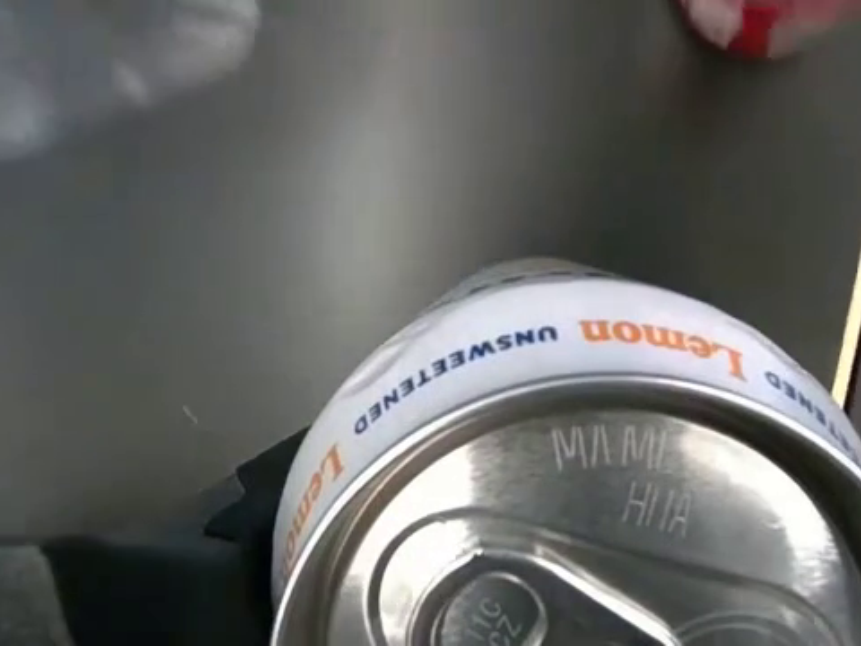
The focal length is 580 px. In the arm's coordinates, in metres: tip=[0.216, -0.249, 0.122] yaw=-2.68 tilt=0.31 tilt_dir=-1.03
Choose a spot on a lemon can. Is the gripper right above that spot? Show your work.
Lemon can: at (601, 494)
Going straight down, the gripper lands at: (544, 429)
Error right in the picture ≈ 0.001 m
Error up in the picture ≈ 0.007 m (measured parallel to the ground, though from here the point appears below the landing spot)
Picture right, in the arm's axes = (cos(yaw), sin(yaw)) = (cos(-2.68), sin(-2.68)) = (-0.895, -0.445)
Picture up, in the arm's axes = (-sin(yaw), cos(yaw)) = (0.445, -0.895)
Move = error right × picture right + error up × picture up = 0.001 × (-0.895, -0.445) + 0.007 × (0.445, -0.895) = (0.002, -0.007) m
New position = tip + move = (0.216, -0.249) + (0.002, -0.007) = (0.218, -0.256) m
Distance to move = √(0.002² + (-0.007)²) = 0.007 m
Lined up (within 0.02 m)? 0.007 < 0.02, so yes
